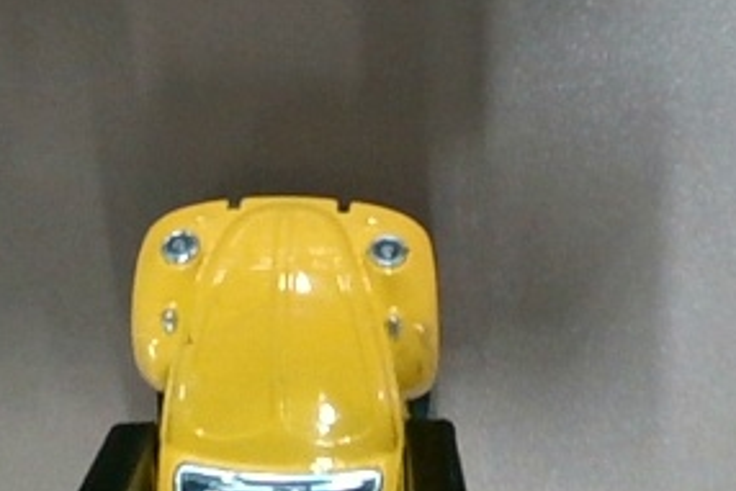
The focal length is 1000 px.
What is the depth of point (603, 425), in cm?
16.5
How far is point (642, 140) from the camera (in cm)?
15.3
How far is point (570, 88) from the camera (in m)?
0.15
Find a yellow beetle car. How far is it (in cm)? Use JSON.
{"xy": [281, 309], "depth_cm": 14.3}
